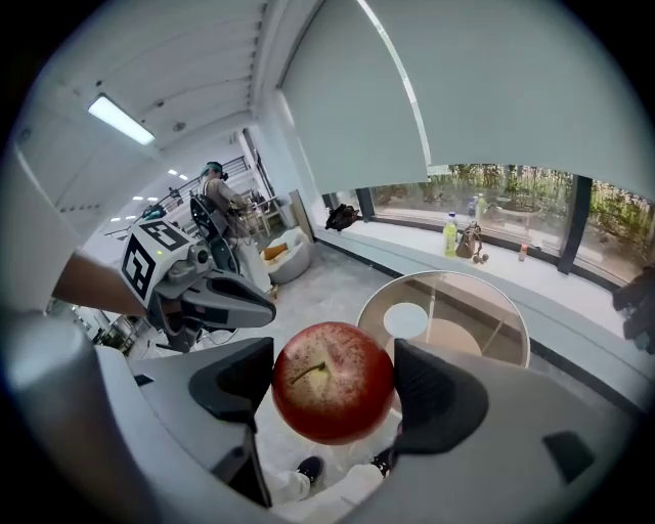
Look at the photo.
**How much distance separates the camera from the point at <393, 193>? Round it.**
144 cm

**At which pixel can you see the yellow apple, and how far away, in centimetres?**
yellow apple not visible

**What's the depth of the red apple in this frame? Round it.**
7 cm

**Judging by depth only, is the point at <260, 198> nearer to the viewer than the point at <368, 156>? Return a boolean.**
false

